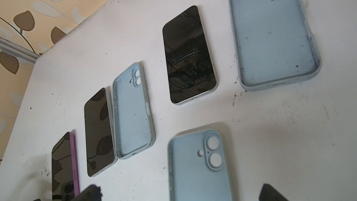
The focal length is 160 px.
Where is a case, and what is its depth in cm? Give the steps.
Location: (199, 199)
Endpoints: (169, 192), (231, 189)
Size in pixels = √((231 − 169)² + (192 − 189)²) = 62 px
Actual size ≈ 7.3 cm
Distance from the camera = focal length × actual size ÷ size in pixels = 160 × 7.3 ÷ 62 = 18.8 cm
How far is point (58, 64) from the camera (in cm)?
53.3
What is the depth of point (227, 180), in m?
0.168
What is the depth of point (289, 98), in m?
0.162
